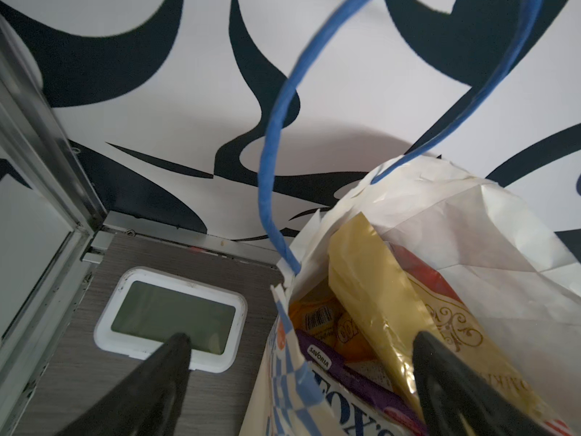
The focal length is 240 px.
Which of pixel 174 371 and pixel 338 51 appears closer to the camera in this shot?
pixel 174 371

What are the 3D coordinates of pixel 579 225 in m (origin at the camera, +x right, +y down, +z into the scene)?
(0.352, 0.009, 0.283)

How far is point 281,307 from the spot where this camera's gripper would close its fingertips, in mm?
17

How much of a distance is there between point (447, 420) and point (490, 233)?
17.1cm

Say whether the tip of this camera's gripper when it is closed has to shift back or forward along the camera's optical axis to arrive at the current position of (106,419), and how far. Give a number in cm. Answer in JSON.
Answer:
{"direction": "back", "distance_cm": 3.3}

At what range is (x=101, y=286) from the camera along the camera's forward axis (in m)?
0.288

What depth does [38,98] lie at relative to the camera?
0.203 metres

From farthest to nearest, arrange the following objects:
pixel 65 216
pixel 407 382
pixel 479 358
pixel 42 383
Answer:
pixel 65 216, pixel 42 383, pixel 479 358, pixel 407 382

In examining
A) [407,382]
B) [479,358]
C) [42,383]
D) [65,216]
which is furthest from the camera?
[65,216]

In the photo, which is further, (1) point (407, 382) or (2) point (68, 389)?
(2) point (68, 389)

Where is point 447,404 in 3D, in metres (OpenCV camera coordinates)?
(0.044, 0.049, 0.068)

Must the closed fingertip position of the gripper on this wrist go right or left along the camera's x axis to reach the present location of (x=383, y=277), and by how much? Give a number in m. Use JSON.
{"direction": "right", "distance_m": 0.054}

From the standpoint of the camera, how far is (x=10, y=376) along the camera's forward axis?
10.20 inches

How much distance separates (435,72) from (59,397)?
41.1 cm

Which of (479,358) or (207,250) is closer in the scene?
(479,358)

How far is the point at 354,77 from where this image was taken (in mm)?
167

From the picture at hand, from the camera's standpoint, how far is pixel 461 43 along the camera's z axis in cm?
14.3

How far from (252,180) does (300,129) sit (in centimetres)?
8.5

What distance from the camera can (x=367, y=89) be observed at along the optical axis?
17.4 centimetres

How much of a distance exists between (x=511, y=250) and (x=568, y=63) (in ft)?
0.404

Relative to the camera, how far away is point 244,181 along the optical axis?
272mm

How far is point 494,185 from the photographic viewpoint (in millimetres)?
166

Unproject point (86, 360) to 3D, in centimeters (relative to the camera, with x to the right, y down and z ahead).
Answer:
(-20.6, 13.5, 25.9)

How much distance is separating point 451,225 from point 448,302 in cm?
6.3

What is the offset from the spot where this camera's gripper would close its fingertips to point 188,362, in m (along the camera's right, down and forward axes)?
(-0.044, 0.007, 0.006)

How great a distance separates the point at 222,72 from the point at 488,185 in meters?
0.204

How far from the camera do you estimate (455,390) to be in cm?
6.5
